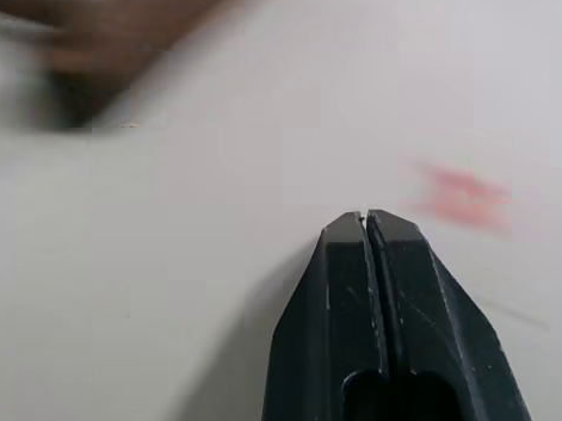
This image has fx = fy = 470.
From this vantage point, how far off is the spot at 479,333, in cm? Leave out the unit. 6.3
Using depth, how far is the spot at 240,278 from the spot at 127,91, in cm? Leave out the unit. 6.1
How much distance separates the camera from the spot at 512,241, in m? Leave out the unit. 0.100
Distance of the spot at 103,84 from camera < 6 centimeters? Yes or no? no
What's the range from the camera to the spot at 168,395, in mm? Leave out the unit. 84
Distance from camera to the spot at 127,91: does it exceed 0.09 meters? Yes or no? yes
